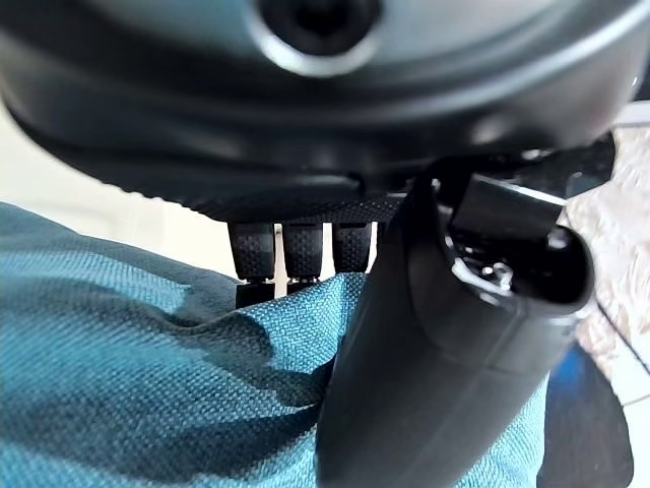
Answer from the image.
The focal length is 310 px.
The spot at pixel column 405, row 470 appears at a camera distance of 8 cm.
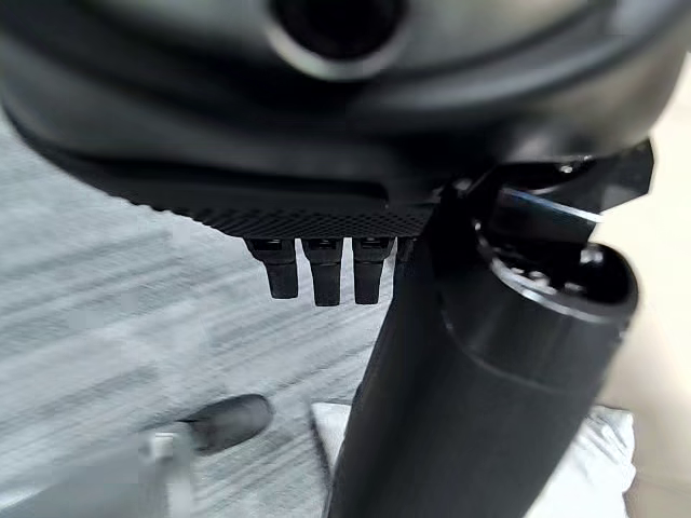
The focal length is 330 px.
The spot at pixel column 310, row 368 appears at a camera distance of 58 cm.
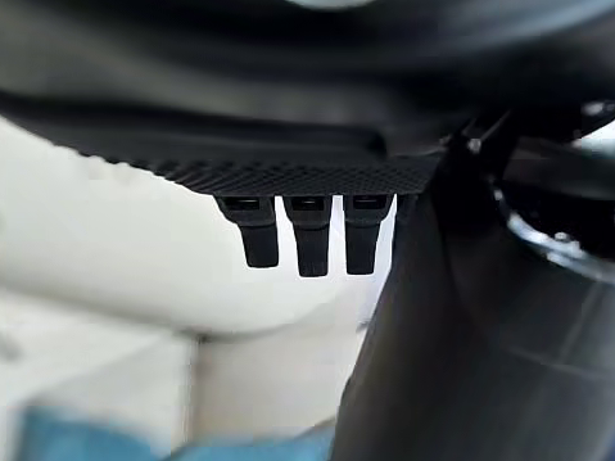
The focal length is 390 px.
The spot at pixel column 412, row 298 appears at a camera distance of 6 cm.
